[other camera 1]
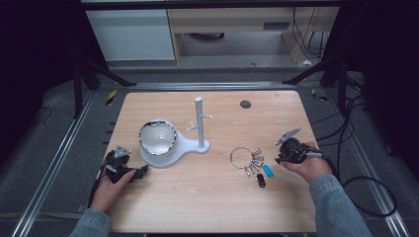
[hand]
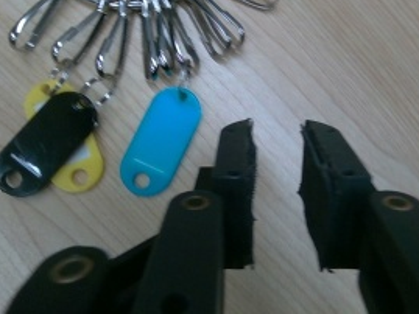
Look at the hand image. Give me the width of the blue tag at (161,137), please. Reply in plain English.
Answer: That'd be about 0.022 m.
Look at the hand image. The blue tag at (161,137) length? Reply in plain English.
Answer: Approximately 0.048 m.
